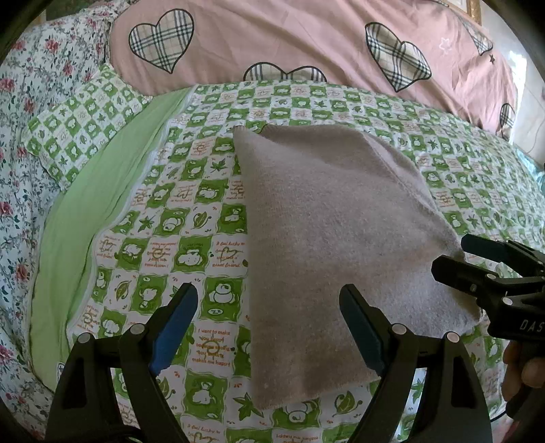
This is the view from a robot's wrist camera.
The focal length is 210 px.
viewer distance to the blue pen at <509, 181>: no blue pen in this image
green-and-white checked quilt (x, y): <191, 218>
